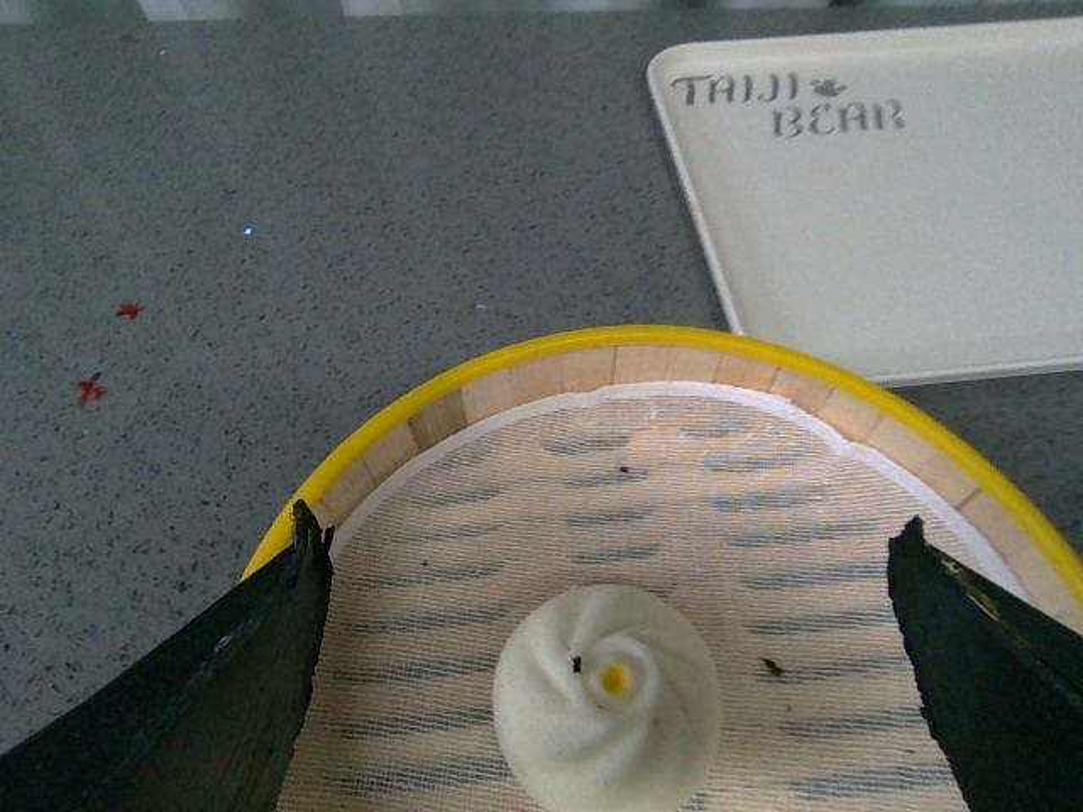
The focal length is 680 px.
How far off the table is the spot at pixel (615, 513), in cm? 2.6
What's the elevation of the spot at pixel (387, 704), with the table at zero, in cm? 2.8
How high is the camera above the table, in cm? 22.3
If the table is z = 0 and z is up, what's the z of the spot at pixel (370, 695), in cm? 2.9
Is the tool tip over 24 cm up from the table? no
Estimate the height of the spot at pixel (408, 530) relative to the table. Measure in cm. 3.1
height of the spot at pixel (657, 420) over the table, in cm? 3.4
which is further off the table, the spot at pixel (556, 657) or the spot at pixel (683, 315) spot at pixel (556, 657)
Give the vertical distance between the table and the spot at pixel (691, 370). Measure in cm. 5.1
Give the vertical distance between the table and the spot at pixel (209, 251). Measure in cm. 0.0
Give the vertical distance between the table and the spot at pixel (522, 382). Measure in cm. 5.2
